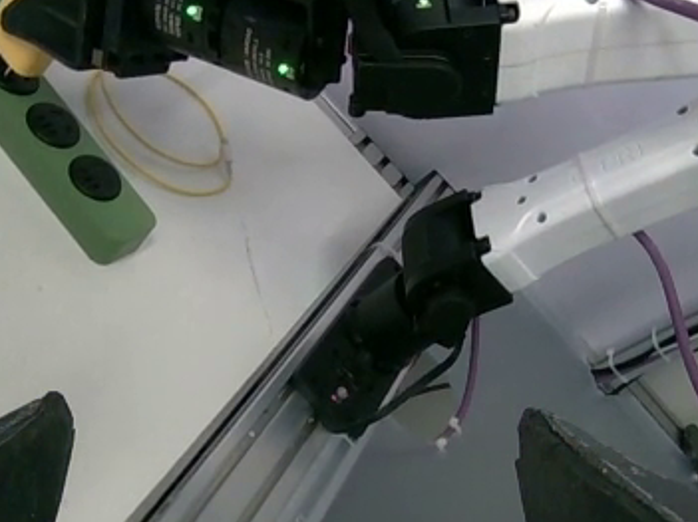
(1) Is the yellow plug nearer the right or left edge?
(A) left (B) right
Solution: A
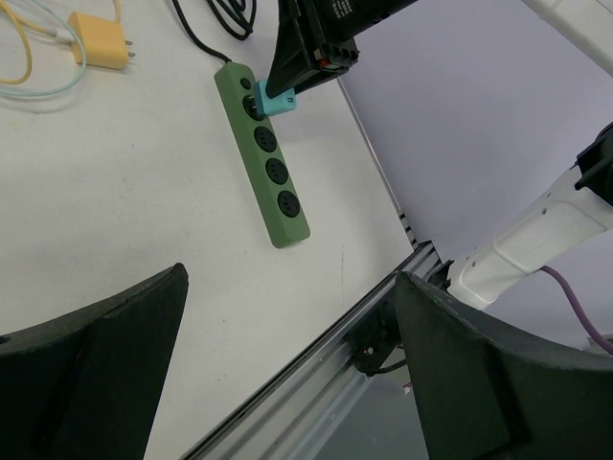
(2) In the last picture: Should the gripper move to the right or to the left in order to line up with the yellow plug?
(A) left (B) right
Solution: A
